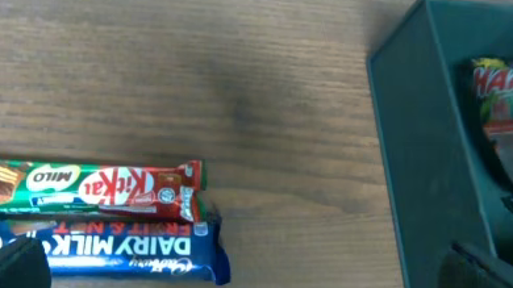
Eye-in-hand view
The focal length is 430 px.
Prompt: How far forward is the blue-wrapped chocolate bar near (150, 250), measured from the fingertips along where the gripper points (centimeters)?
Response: 10.4 centimeters

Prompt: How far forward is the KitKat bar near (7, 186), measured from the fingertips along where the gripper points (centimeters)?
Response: 11.8 centimeters

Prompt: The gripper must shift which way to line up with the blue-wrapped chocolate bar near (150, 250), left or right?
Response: Left

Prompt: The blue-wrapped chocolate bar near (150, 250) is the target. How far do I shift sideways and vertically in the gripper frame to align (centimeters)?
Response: Left by 4.8 centimeters, down by 9.8 centimeters

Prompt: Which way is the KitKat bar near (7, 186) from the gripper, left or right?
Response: Left

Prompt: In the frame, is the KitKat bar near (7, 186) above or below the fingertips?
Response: Above

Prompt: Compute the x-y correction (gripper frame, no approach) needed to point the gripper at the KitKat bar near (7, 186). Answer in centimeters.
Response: Left by 12.6 centimeters, down by 6.6 centimeters

